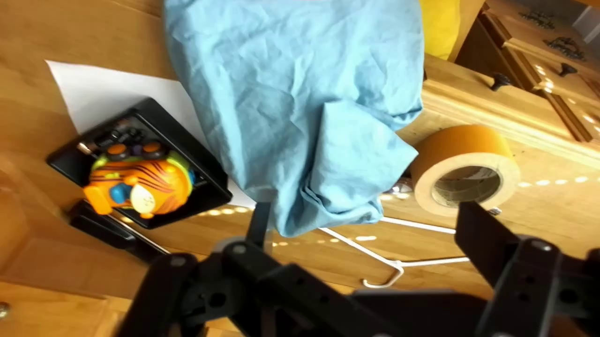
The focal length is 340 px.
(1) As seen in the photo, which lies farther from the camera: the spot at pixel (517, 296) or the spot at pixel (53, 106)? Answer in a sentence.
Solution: Between the spot at pixel (517, 296) and the spot at pixel (53, 106), the greater distance from the camera belongs to the spot at pixel (53, 106).
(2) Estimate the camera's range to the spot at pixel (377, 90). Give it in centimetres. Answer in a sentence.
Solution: The distance between the lens and the spot at pixel (377, 90) is 36.1 cm.
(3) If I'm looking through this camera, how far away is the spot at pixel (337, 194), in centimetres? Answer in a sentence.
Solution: The image puts the spot at pixel (337, 194) at a depth of 37.2 cm.
